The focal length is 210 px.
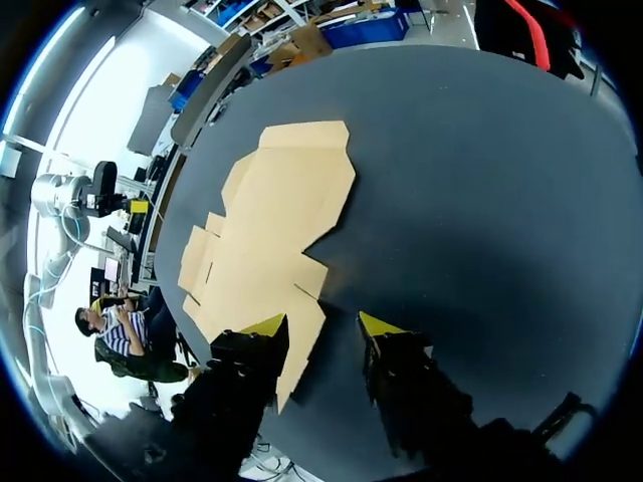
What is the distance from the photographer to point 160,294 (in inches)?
55.43

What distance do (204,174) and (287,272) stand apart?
1.334 feet

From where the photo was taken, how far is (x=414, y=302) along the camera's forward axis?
0.561 feet

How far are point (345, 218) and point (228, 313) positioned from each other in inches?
9.18

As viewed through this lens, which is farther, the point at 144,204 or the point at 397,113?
the point at 144,204

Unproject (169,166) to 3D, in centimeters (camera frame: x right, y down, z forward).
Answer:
(-99.7, -48.4, 103.3)

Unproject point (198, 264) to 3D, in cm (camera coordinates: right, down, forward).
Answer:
(-25.4, 4.7, 37.4)

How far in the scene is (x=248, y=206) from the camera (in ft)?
1.06

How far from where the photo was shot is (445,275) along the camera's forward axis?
0.16 meters

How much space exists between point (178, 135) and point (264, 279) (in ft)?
5.53

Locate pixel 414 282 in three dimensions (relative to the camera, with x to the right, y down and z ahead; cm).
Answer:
(8.1, 3.7, 17.5)

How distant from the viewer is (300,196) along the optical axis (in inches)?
10.56

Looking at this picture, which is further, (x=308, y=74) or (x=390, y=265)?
(x=308, y=74)

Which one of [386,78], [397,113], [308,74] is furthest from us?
[308,74]

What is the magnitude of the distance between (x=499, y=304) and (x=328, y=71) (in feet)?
1.49

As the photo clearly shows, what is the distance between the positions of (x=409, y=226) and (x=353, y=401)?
0.19 meters

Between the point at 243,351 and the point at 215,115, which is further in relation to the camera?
the point at 215,115

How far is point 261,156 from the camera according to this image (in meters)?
0.34

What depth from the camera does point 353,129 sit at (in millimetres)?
250

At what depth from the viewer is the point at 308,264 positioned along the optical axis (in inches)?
9.35

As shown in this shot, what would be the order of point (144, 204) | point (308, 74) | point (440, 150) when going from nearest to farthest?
point (440, 150) → point (144, 204) → point (308, 74)

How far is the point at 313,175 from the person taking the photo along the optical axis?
265 mm
